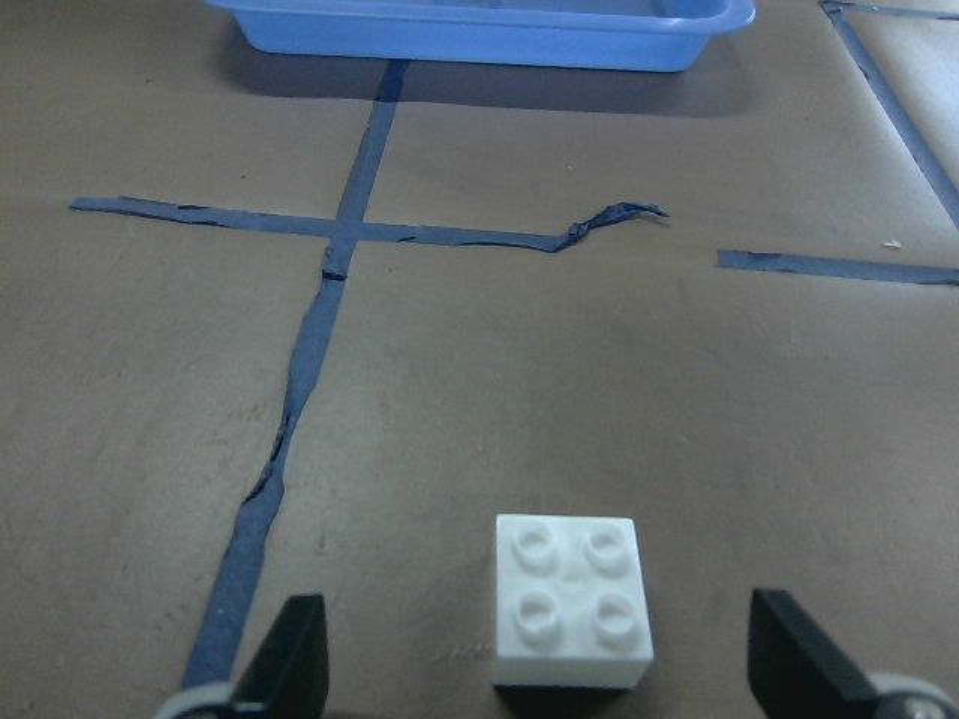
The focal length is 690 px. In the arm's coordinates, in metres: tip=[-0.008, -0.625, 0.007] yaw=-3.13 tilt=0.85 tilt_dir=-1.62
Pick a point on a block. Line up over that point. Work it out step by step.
Block: pixel (571, 598)
Spot straight below the gripper: (535, 614)
Error right in the picture ≈ 0.006 m
Error up in the picture ≈ -0.003 m
Picture right, in the arm's axes = (cos(yaw), sin(yaw)) = (cos(-3.13), sin(-3.13)) = (-1.000, -0.012)
Picture up, in the arm's axes = (-sin(yaw), cos(yaw)) = (0.012, -1.000)
Move = error right × picture right + error up × picture up = 0.006 × (-1.000, -0.012) + (-0.003) × (0.012, -1.000) = (-0.006, 0.003) m
Target = tip + move = (-0.008, -0.625) + (-0.006, 0.003) = (-0.014, -0.622) m
Length of the move = √((-0.006)² + 0.003²) = 0.007 m
Lined up to begin with (within 0.02 m)? 0.007 < 0.02, so yes
